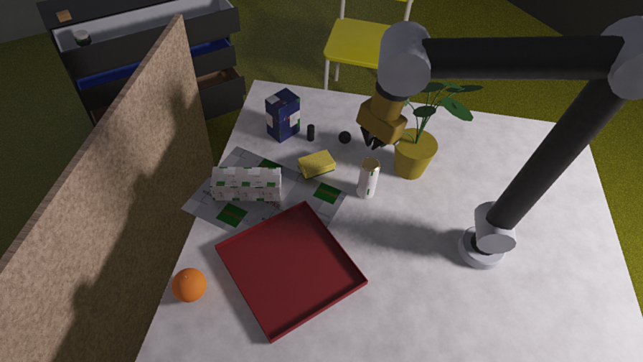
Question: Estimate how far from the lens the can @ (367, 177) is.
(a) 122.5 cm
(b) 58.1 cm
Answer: a

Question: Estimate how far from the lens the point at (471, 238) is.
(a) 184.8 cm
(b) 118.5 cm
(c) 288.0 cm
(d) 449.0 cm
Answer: b

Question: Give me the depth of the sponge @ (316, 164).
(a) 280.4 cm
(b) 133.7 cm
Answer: b

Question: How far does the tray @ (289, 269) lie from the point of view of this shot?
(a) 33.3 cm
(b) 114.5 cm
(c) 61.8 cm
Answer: b

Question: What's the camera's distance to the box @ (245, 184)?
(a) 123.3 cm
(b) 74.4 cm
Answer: a

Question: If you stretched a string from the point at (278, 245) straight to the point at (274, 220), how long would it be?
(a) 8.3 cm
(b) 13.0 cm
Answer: a

